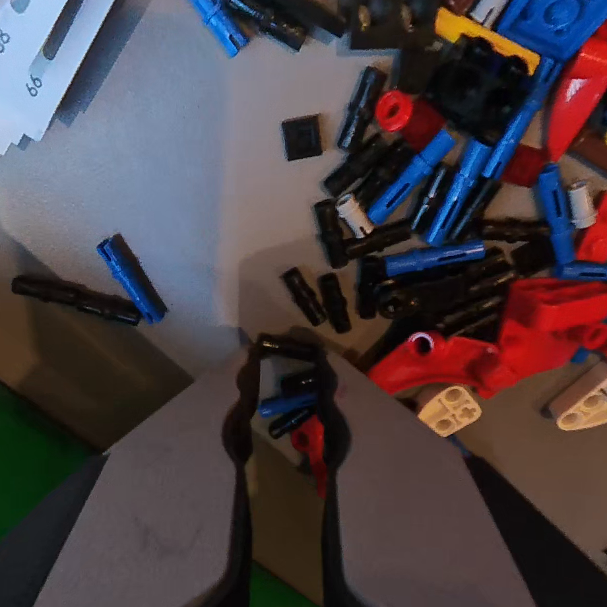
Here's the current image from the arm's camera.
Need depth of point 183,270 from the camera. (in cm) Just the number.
14.3
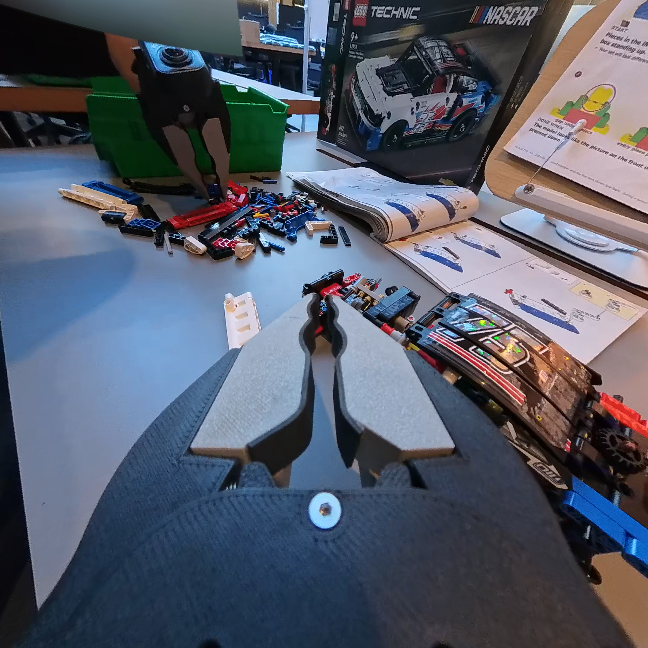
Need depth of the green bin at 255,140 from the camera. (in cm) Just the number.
46.8
